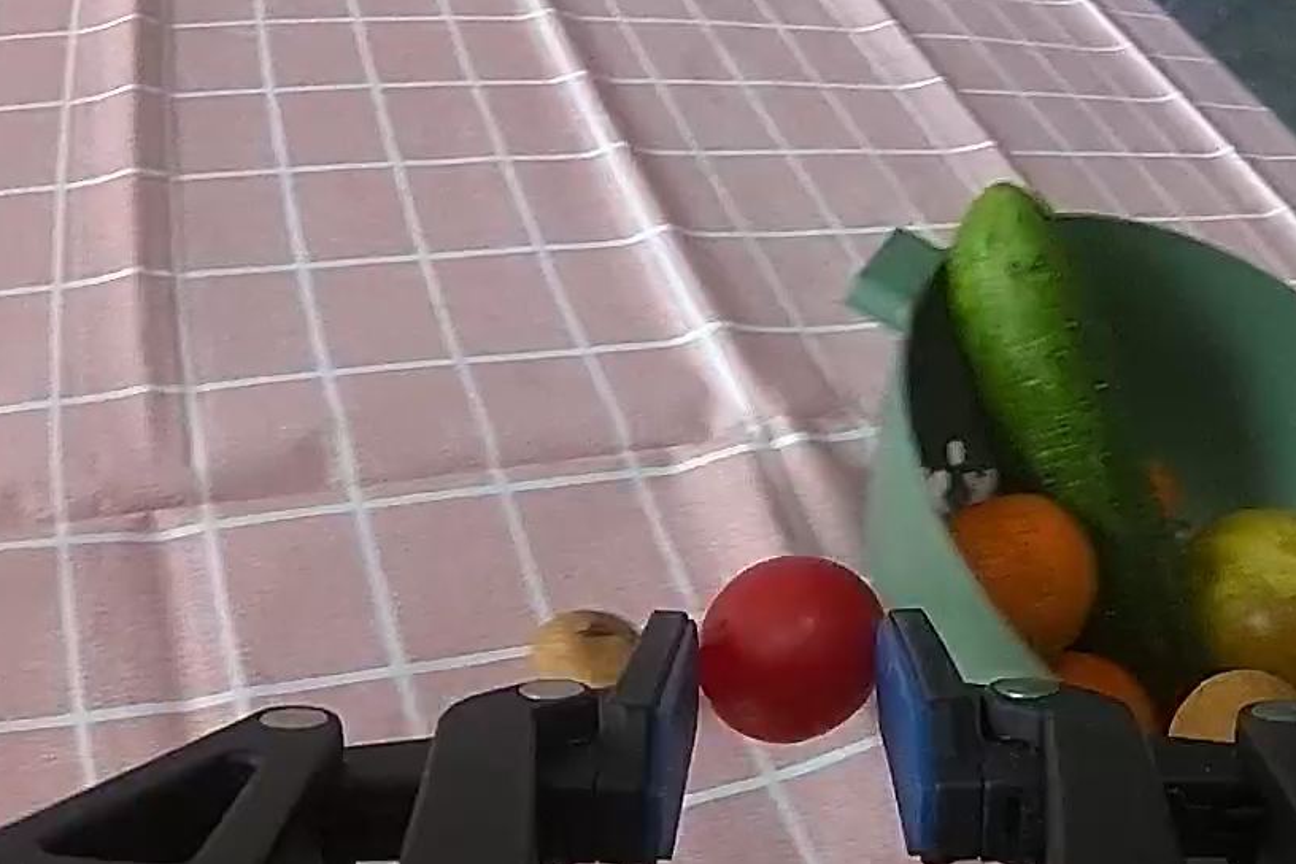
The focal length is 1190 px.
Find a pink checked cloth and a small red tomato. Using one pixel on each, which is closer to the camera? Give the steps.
Pink checked cloth: pixel (65, 334), depth ~ 28.2 cm
Small red tomato: pixel (790, 628), depth ~ 15.8 cm
Compare the depths: 15.8 < 28.2
Closer to the camera: small red tomato
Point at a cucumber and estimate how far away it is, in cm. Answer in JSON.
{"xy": [1010, 277], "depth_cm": 27.4}
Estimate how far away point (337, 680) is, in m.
0.247
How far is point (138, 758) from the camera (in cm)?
21.6
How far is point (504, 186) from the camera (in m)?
0.387
